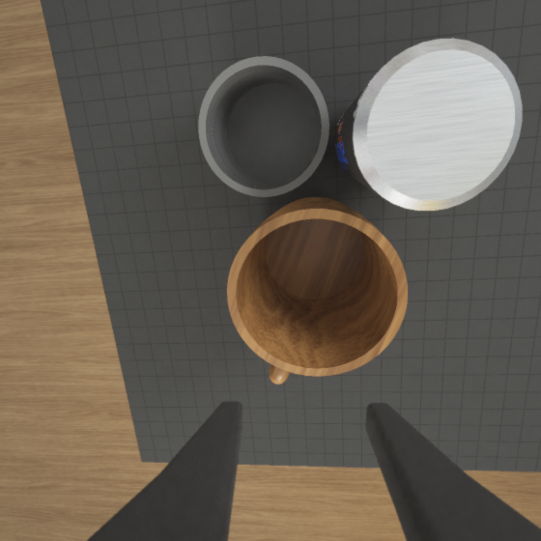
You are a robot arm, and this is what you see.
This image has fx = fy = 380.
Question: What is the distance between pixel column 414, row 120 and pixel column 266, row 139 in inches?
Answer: 5.7

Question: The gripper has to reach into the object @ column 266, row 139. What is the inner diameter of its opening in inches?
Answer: 2.5

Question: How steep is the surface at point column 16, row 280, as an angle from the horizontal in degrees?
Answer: 0

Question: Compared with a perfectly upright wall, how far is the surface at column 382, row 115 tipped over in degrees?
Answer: 90

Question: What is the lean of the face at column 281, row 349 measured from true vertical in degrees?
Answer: 1

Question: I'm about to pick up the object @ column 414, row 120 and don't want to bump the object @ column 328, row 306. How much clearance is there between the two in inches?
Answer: 0.5

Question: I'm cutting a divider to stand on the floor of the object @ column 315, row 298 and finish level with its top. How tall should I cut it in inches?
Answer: 3.4

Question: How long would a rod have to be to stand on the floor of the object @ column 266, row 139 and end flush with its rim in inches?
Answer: 2.0

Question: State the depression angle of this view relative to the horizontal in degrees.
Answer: 71

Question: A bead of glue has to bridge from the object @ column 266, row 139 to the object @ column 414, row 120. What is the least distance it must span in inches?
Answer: 0.2

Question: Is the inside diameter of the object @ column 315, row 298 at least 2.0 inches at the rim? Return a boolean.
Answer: true

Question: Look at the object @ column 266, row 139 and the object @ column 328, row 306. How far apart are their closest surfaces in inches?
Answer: 0.3

